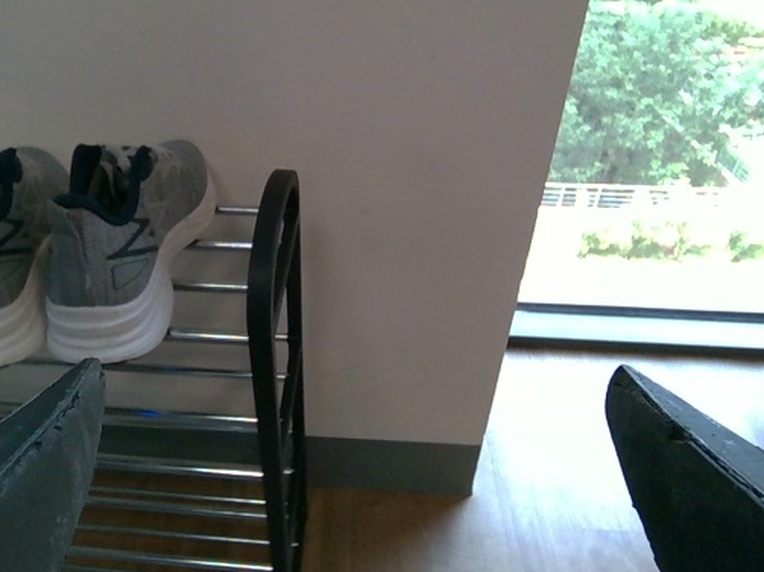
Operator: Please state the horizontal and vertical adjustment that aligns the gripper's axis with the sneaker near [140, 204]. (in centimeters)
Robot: Go 11.6 cm left and 10.2 cm down.
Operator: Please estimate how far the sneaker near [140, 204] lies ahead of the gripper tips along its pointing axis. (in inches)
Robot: About 10.7 in, forward only.
